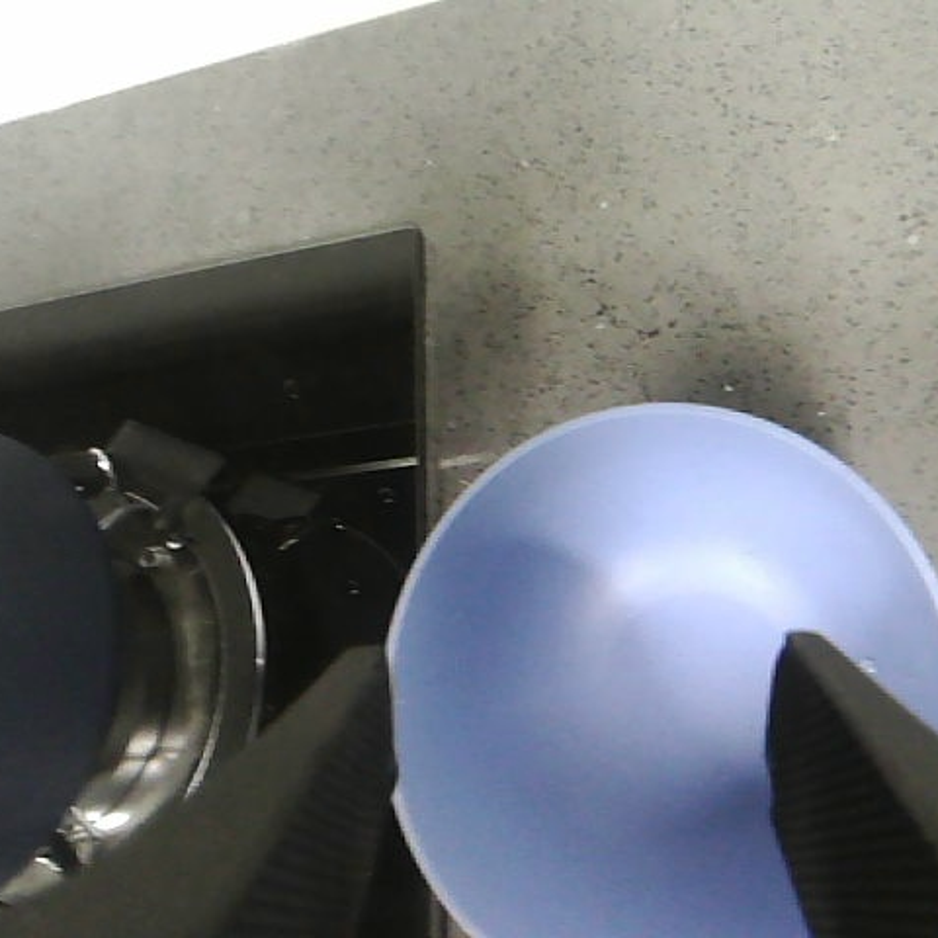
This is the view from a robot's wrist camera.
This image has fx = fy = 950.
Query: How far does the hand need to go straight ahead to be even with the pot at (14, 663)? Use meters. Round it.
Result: 0.12 meters.
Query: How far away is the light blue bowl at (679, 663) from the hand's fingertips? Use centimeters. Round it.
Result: About 19 centimeters.
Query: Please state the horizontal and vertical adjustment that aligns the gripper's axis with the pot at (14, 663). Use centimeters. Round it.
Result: Move 15 centimeters left and 7 centimeters down.
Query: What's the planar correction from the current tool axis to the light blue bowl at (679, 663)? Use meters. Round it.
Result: You'd move 0.03 meters right and 0.10 meters down.
